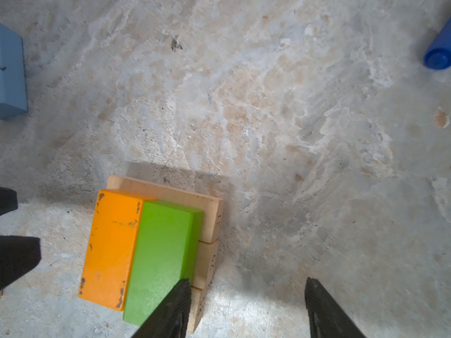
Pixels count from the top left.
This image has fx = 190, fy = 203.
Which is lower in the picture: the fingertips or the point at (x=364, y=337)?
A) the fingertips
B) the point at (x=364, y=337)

B

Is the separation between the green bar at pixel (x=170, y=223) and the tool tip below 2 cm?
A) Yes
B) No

B

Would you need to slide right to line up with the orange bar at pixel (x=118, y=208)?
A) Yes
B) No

B

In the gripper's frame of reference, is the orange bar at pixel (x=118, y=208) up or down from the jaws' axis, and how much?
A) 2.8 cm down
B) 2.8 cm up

B

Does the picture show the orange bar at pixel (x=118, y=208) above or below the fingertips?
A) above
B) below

A

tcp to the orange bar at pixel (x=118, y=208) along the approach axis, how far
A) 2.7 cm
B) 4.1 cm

A

